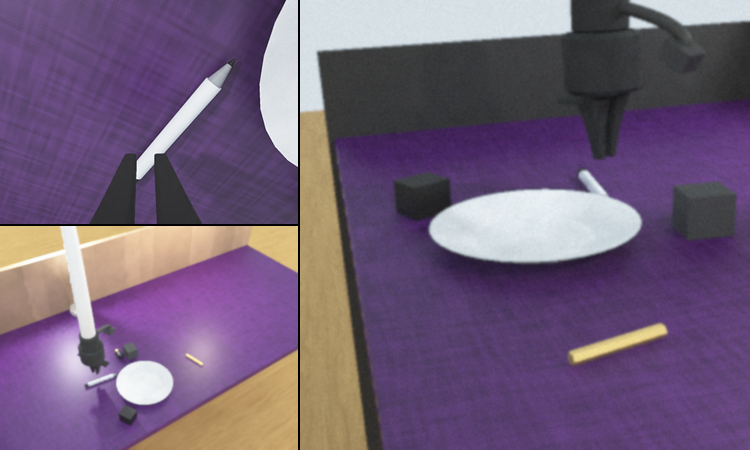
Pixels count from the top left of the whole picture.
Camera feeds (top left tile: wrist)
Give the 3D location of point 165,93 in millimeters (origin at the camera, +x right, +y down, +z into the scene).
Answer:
(12, -13, 159)

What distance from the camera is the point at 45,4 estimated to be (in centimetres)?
13.0

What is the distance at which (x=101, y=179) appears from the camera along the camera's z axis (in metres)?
0.198

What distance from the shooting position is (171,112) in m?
0.166

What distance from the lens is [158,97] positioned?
0.160 meters

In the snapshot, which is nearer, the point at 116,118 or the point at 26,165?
the point at 116,118

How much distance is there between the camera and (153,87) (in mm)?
157

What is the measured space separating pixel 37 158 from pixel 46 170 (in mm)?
14

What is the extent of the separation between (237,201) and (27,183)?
193mm

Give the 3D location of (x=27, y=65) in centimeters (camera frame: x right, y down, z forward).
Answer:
(-8.0, -3.1, 14.7)

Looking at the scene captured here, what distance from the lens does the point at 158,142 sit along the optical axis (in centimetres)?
16.7

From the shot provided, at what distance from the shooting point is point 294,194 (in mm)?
210

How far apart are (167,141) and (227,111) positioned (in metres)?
0.049

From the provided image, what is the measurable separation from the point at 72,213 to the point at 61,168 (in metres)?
0.059

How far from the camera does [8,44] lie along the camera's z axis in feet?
0.462

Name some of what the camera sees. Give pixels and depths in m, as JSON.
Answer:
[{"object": "marker", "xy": [183, 118], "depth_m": 0.156}]
